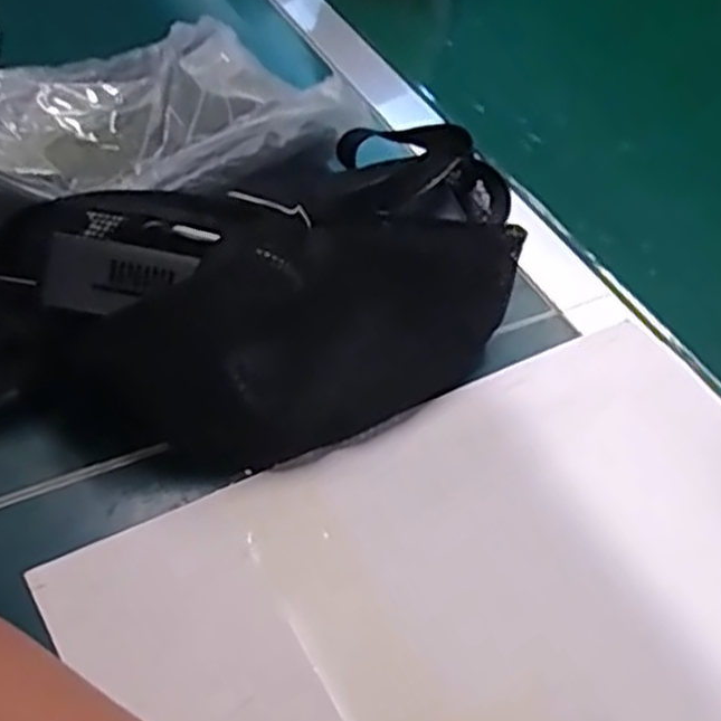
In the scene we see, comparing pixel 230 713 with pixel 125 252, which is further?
pixel 125 252

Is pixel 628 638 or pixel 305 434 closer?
pixel 628 638

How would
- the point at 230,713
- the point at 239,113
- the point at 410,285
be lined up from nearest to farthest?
the point at 230,713
the point at 410,285
the point at 239,113

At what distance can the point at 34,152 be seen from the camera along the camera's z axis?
1.562ft

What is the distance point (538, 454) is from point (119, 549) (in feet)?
0.670

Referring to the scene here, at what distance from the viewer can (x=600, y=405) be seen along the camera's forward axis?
0.443 m

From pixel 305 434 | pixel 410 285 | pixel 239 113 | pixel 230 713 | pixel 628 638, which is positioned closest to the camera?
pixel 230 713

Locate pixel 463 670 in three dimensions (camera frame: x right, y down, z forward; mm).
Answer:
(43, 129, 344)

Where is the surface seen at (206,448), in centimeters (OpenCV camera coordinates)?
(-7.3, 4.3, 39.5)

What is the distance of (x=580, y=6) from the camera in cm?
80.3

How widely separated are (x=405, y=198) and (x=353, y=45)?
0.411 metres

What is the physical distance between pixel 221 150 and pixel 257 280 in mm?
137

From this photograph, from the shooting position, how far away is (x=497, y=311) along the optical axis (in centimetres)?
46.3

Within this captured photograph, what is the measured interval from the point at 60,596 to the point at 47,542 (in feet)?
0.085

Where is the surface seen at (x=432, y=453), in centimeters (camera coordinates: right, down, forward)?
(3.4, 4.6, 41.1)

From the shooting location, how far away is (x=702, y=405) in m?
0.448

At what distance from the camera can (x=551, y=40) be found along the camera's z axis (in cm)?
81.8

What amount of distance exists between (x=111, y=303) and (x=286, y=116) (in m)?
0.184

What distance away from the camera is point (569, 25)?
81.3 centimetres

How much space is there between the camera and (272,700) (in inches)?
12.64

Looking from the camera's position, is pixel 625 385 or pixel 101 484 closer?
pixel 101 484

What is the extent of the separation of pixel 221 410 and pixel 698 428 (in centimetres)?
23.9

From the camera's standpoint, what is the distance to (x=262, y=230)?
38.1cm
